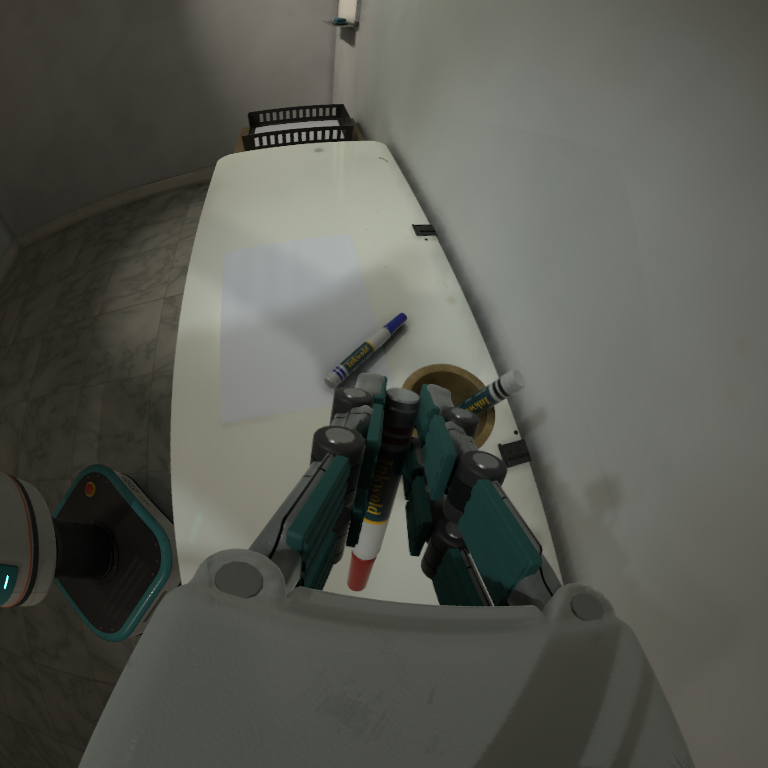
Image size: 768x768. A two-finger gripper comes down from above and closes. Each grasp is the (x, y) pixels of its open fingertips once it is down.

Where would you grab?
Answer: [[357, 341], [379, 359]]

